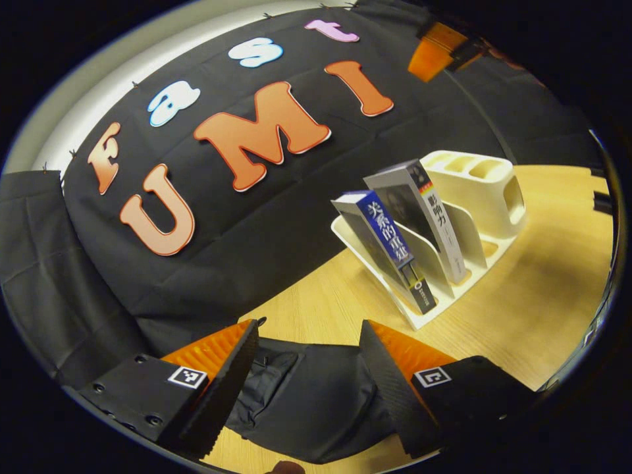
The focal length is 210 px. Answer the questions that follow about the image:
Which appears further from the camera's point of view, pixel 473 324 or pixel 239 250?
pixel 239 250

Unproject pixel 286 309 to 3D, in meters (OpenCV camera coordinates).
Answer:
(-0.097, 0.275, 0.663)

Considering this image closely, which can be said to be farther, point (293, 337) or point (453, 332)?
point (293, 337)

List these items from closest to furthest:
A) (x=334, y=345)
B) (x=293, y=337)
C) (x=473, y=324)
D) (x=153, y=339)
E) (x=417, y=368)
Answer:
(x=417, y=368), (x=473, y=324), (x=334, y=345), (x=293, y=337), (x=153, y=339)

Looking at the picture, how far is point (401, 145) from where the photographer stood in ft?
2.31

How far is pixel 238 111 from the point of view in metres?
0.56

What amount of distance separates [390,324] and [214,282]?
67.3 cm

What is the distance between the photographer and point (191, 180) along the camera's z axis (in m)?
0.61

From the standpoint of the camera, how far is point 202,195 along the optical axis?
2.074 feet

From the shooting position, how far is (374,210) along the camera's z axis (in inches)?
10.56

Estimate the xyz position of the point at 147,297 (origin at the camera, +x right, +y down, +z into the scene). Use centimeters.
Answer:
(-75.7, 30.9, 68.3)

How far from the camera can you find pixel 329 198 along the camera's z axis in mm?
718

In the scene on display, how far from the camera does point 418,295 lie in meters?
0.30

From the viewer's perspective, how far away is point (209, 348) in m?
0.09

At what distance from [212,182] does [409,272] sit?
650 mm

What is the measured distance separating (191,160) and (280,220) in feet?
1.32

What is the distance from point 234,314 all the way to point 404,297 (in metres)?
0.74

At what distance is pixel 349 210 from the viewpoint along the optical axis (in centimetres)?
31.1

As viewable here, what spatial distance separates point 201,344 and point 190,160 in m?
0.72

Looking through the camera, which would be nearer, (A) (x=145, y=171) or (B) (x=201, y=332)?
(A) (x=145, y=171)

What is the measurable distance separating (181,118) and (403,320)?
3.096ft

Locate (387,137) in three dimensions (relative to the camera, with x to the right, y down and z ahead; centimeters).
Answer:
(27.5, -42.9, 68.4)

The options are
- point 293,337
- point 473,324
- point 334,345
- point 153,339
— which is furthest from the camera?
point 153,339
